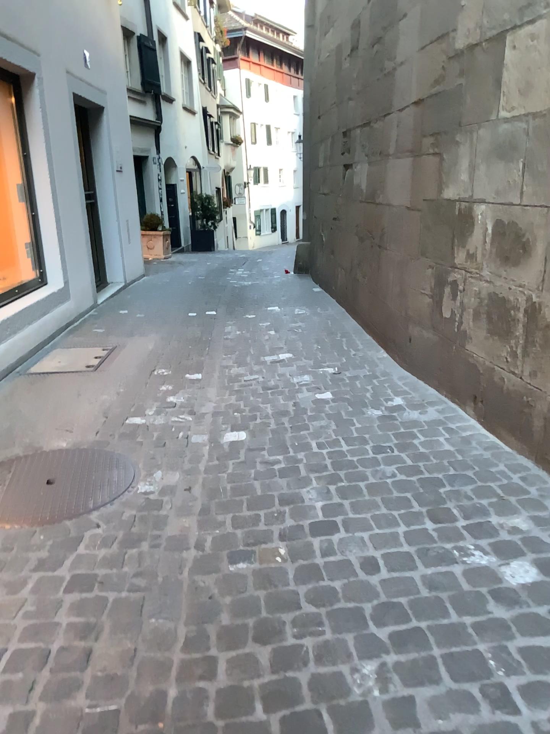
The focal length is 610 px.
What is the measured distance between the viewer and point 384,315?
4.38m

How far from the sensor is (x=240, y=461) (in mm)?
2742

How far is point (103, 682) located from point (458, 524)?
1230mm

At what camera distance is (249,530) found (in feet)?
7.20

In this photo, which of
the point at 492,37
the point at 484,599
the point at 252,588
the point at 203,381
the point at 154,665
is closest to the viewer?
the point at 154,665

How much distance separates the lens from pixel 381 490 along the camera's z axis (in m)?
2.38

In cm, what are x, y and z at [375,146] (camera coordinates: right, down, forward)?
(74, -156, 449)

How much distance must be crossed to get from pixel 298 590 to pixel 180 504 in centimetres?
72

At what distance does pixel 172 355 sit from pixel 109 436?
140cm

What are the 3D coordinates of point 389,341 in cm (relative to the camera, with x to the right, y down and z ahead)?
(80, -12, 425)

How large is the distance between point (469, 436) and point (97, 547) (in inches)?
65.9

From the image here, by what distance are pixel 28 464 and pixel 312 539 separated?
55.7 inches

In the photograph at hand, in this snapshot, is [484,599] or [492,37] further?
[492,37]

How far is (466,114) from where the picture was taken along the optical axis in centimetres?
293

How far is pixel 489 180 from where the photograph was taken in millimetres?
2744

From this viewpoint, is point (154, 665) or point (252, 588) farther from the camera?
point (252, 588)

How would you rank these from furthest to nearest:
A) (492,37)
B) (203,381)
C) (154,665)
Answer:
(203,381) → (492,37) → (154,665)

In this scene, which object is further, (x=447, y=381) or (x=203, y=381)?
(x=203, y=381)

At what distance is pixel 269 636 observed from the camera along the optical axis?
167 cm

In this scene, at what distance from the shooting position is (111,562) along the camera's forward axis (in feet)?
6.70

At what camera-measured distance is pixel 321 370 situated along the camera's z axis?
3.91 m

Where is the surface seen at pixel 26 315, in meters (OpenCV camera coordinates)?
(-1.80, -0.31, 4.44)

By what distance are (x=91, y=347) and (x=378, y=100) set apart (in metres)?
2.78
